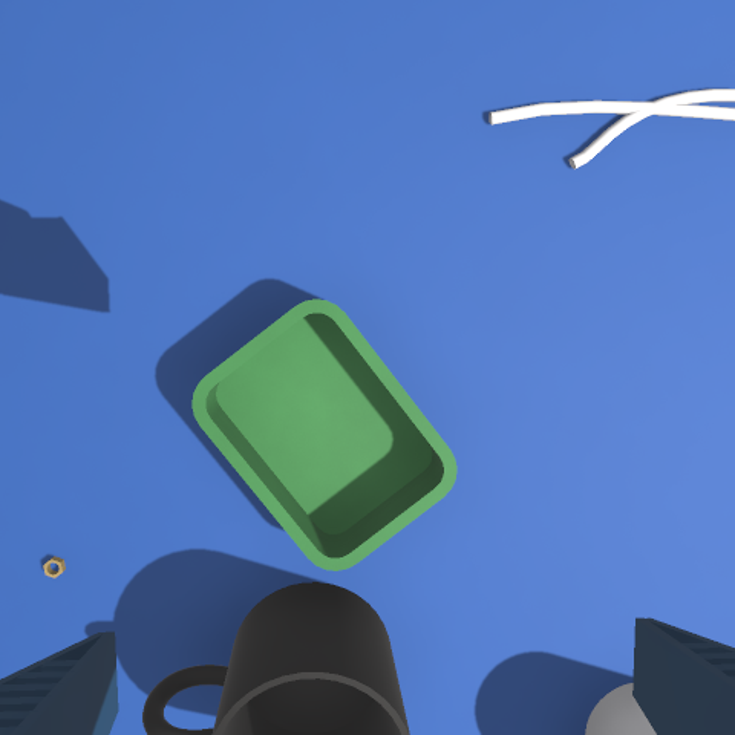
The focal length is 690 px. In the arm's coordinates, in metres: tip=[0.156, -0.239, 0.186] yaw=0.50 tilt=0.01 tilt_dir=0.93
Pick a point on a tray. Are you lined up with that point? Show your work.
Tray: at (325, 435)
Going straight down, the gripper lands at: (338, 427)
Error right in the picture ≈ -0.007 m
Error up in the picture ≈ -0.004 m
Picture right, in the arm's axes = (cos(yaw), sin(yaw)) = (cos(0.50), sin(0.50)) = (0.878, 0.479)
Picture up, in the arm's axes = (-sin(yaw), cos(yaw)) = (-0.479, 0.878)
Move = error right * picture right + error up * picture up = -0.007 * (0.878, 0.479) + (-0.004) * (-0.479, 0.878) = (-0.004, -0.007) m
Goal = tip + move = (0.156, -0.239) + (-0.004, -0.007) = (0.152, -0.246) m
Length of the move = sqrt((-0.004)^2 + (-0.007)^2) = 0.008 m
Lined up (within 0.02 m)? 0.008 < 0.02, so yes
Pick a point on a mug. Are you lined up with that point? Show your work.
Mug: at (297, 650)
Going straight down, the gripper lands at: (338, 427)
Error right in the picture ≈ -0.022 m
Error up in the picture ≈ -0.090 m
Picture right, in the arm's axes = (cos(yaw), sin(yaw)) = (cos(0.50), sin(0.50)) = (0.878, 0.479)
Picture up, in the arm's axes = (-sin(yaw), cos(yaw)) = (-0.479, 0.878)
Move = error right * picture right + error up * picture up = -0.022 * (0.878, 0.479) + (-0.090) * (-0.479, 0.878) = (0.024, -0.090) m
Goal = tip + move = (0.156, -0.239) + (0.024, -0.090) = (0.180, -0.329) m
Length of the move = sqrt(0.024^2 + (-0.090)^2) = 0.093 m
Lined up (within 0.02 m)? 0.093 >= 0.02, so no
